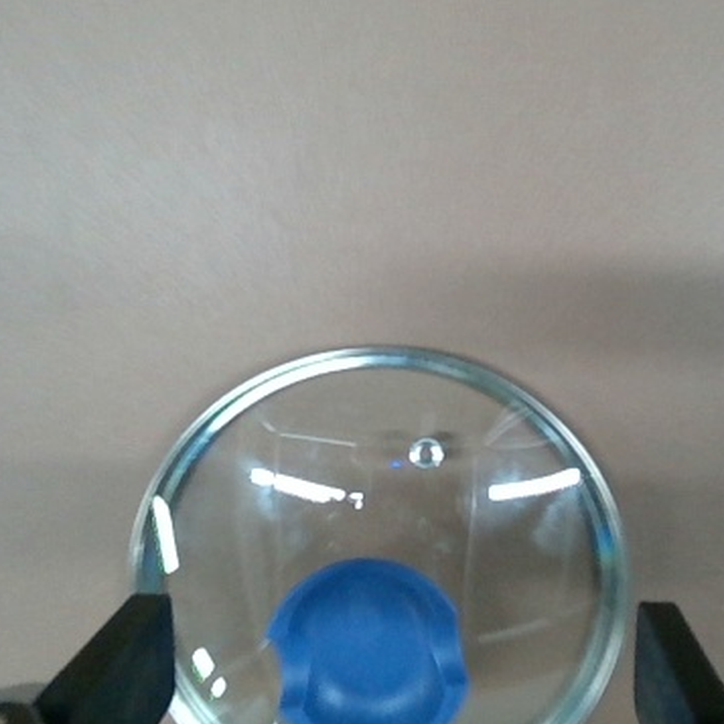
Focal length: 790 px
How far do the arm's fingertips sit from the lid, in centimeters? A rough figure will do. 11
